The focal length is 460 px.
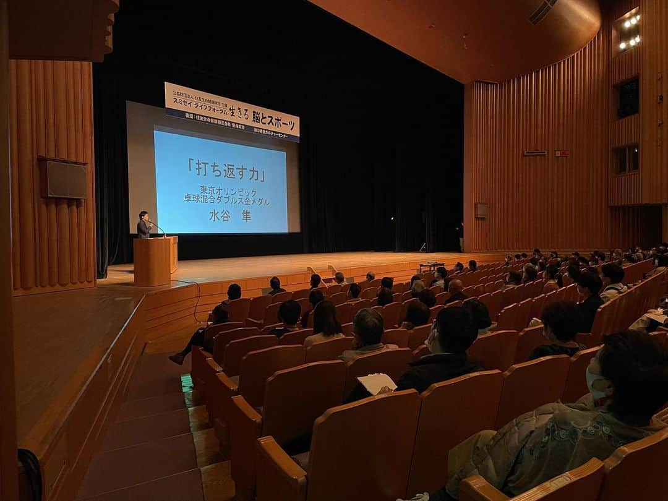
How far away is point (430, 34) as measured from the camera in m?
9.87

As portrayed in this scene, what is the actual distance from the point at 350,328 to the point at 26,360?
1976 millimetres

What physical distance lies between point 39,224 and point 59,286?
762 mm

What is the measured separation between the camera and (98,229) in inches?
310

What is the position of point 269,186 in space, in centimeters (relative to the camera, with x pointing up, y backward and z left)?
(166, -1199, 167)

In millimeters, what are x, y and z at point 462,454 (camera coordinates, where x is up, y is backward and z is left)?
(-547, -1239, -345)

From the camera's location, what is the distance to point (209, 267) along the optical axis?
9.10 m

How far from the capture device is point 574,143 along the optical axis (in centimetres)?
1305

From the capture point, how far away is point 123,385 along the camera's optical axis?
3434 millimetres

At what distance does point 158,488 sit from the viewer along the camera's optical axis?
6.00ft

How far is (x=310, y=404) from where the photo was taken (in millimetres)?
1830

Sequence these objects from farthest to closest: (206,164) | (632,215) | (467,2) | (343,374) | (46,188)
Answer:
1. (632,215)
2. (206,164)
3. (467,2)
4. (46,188)
5. (343,374)

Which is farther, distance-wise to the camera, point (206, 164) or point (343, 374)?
point (206, 164)

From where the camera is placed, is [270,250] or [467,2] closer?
[467,2]

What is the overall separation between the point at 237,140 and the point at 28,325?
818 centimetres

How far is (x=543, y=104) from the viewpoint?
13156mm

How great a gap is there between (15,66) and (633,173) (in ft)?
43.5

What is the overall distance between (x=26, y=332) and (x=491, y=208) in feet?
39.7

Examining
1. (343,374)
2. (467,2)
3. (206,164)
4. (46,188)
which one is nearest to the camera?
(343,374)

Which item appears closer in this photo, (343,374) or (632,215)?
(343,374)

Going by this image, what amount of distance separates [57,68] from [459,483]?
19.9ft

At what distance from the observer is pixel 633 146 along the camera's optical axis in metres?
12.2

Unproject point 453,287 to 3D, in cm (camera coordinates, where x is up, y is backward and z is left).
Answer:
(-35, -440, -114)
